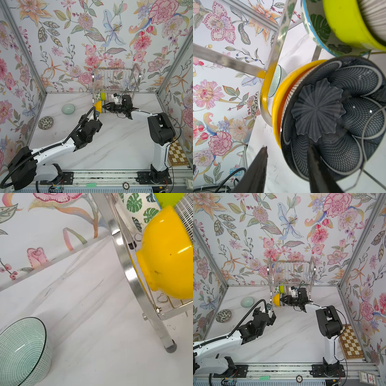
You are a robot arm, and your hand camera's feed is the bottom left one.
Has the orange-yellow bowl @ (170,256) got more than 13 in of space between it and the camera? nope
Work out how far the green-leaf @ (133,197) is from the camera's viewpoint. about 30.9 cm
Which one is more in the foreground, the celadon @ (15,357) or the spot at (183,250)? the spot at (183,250)
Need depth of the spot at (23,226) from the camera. about 56.3 cm
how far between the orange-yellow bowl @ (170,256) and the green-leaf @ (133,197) about 12.6 cm
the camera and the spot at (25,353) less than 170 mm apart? nope
